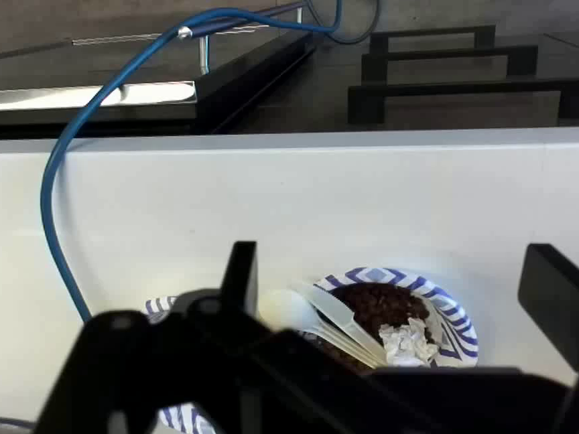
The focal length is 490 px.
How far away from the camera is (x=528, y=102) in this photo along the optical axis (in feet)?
1.485

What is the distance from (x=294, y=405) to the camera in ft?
0.270

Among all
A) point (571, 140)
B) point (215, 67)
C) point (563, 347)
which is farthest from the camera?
point (215, 67)

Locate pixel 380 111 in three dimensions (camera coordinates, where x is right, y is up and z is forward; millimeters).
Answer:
(83, 96, 446)

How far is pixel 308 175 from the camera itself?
363mm

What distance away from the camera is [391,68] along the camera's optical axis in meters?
0.699

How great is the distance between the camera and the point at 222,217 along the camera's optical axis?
1.289ft

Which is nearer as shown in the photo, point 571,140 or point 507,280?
point 571,140

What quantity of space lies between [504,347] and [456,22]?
82.1 cm

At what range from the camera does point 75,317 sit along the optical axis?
471 millimetres

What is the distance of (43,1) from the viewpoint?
1191 millimetres

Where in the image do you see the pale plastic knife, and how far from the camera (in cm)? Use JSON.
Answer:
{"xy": [334, 307], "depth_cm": 36.7}

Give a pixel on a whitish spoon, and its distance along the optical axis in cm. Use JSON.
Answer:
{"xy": [287, 311], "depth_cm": 36.8}

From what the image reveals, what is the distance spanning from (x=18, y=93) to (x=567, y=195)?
0.460 metres

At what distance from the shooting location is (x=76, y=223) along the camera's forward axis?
16.55 inches

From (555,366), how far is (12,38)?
1375 mm

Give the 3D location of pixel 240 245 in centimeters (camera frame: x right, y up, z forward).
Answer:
(-1.5, -0.9, 15.3)

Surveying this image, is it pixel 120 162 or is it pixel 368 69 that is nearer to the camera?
pixel 120 162

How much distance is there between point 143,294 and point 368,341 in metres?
0.202

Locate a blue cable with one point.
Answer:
[56, 161]
